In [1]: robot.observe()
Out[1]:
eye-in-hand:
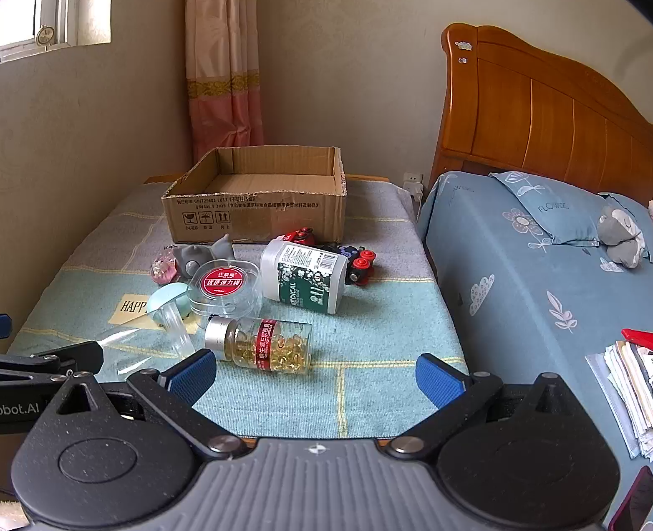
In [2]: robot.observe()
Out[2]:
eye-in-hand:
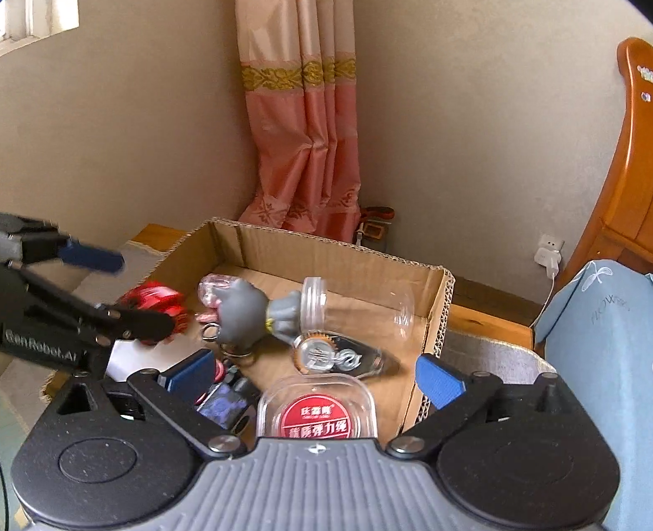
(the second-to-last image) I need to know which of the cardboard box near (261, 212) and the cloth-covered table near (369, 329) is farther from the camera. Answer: cardboard box
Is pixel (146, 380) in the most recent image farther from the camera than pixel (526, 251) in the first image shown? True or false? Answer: false
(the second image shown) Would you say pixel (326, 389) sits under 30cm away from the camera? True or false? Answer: true
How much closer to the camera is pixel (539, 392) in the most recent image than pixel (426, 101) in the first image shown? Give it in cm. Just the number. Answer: 103.1
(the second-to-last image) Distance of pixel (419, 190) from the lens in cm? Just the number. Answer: 129.7
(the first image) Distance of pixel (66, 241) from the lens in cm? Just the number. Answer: 42.6
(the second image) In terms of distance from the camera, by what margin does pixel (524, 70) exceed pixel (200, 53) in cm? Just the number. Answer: 9.2
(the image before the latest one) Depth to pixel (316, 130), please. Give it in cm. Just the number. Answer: 119.7
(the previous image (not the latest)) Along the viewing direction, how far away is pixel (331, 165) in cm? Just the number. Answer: 61.0
